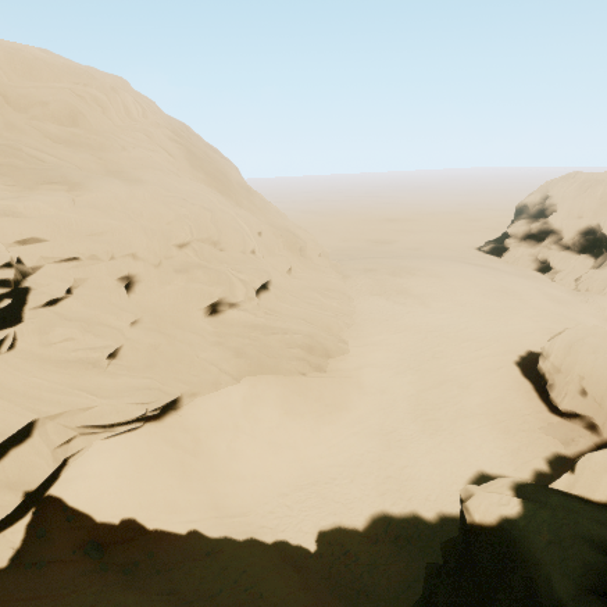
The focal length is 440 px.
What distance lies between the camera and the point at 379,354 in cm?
3268

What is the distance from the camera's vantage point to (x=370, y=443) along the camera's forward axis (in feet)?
83.3

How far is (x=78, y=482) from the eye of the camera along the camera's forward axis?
1776cm

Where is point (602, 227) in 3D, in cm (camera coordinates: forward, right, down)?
(6714, 4495, -1129)

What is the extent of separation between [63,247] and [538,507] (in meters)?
20.2

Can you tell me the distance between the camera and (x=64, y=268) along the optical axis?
2026 cm

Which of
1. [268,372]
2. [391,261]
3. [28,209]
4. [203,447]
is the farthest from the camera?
[391,261]

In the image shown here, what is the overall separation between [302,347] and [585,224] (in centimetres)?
6486

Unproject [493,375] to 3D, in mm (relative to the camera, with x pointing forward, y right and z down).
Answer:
(32106, 13893, 5358)

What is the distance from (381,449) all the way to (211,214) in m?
17.2

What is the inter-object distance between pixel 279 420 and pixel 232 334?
579 cm

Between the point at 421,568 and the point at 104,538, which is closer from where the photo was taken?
the point at 104,538

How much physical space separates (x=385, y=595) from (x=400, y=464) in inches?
302

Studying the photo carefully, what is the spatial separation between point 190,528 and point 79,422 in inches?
252

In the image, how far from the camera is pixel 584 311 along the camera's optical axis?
49.5 meters

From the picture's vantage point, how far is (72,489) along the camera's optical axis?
57.4 ft

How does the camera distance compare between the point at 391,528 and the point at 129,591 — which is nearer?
the point at 129,591

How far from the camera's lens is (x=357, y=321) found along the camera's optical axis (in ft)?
121

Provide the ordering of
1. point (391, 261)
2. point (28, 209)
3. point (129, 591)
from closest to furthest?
1. point (129, 591)
2. point (28, 209)
3. point (391, 261)

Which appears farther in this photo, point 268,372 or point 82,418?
point 268,372

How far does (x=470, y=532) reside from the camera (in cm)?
880

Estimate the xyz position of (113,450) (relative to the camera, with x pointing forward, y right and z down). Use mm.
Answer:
(19044, -8245, 6433)

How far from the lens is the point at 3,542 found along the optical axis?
1514cm
